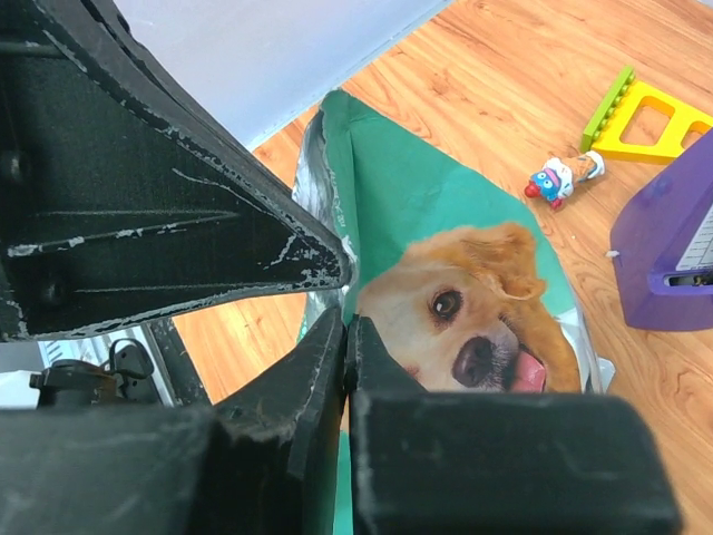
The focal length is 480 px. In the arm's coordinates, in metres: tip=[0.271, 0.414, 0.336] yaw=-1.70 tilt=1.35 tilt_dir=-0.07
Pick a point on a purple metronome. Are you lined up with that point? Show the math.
Purple metronome: at (694, 233)
Going straight down, the gripper lands at: (454, 442)
Error right in the picture ≈ 0.187 m
Error up in the picture ≈ 0.115 m
Picture right, in the arm's axes = (cos(yaw), sin(yaw)) = (cos(-1.70), sin(-1.70)) = (-0.129, -0.992)
Picture up, in the arm's axes = (-sin(yaw), cos(yaw)) = (0.992, -0.129)
Move = error right × picture right + error up × picture up = 0.187 × (-0.129, -0.992) + 0.115 × (0.992, -0.129) = (0.090, -0.200) m
New position = tip + move = (0.271, 0.414) + (0.090, -0.200) = (0.361, 0.214) m
Length of the move = √(0.090² + (-0.200)²) = 0.219 m
Lined up (within 0.02 m)? 0.219 ≥ 0.02, so no
